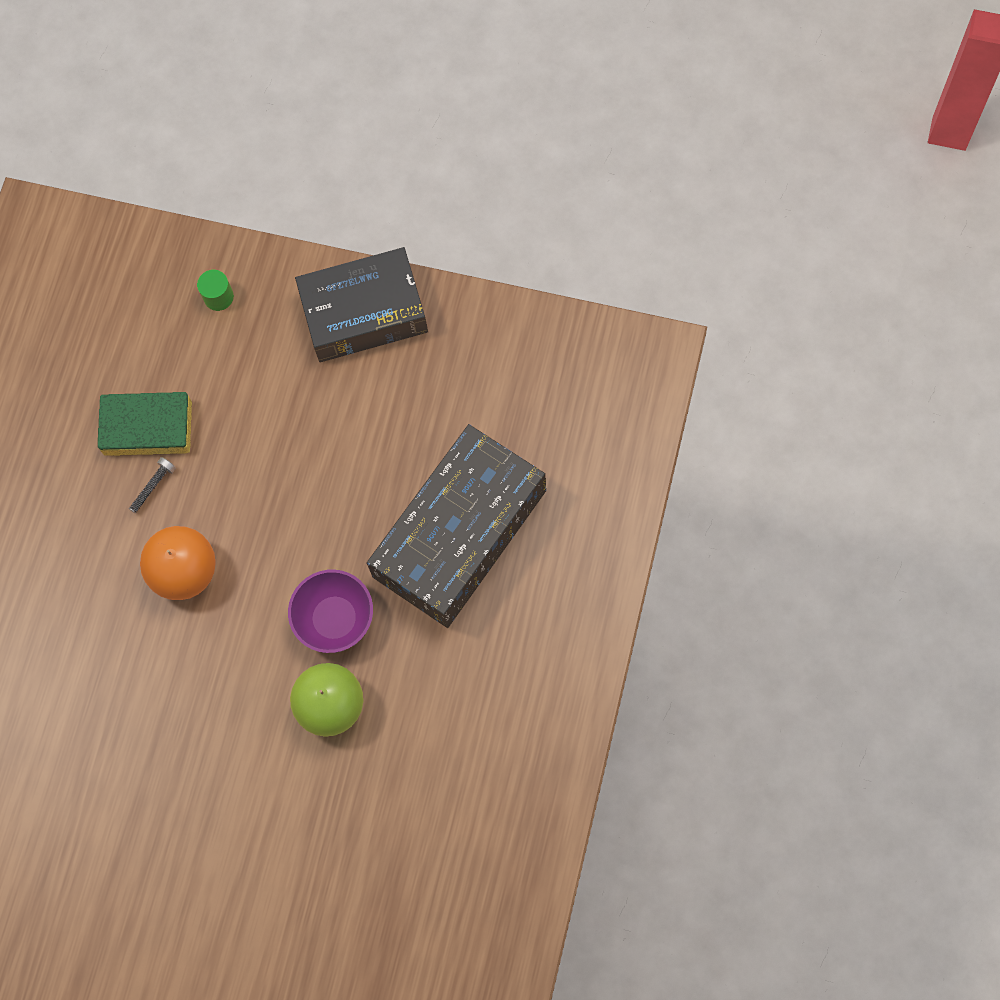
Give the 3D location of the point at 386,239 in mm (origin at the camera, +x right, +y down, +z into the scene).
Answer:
(-185, -425, 2893)

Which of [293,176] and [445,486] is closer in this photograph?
[445,486]

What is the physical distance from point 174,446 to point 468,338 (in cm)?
32.5

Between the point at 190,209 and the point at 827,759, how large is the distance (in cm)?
135.0

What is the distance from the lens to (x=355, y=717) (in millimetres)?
1711

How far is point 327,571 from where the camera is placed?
1.762 metres

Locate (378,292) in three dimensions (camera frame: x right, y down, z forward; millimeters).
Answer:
(-126, -215, 1839)

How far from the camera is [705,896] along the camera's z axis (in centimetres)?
256.2

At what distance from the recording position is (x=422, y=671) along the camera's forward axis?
1.761 metres

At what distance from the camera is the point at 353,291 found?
6.037ft

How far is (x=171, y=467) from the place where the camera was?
182.0cm

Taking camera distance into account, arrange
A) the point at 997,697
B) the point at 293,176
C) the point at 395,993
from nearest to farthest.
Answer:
the point at 395,993
the point at 997,697
the point at 293,176

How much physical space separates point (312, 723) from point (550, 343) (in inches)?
18.61

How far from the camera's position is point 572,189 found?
2.906m

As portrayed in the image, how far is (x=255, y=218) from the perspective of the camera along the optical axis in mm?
2913

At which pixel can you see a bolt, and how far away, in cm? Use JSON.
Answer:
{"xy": [152, 483], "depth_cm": 181.9}

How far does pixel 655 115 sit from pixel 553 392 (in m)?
1.233

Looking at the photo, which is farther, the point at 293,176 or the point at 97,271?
the point at 293,176
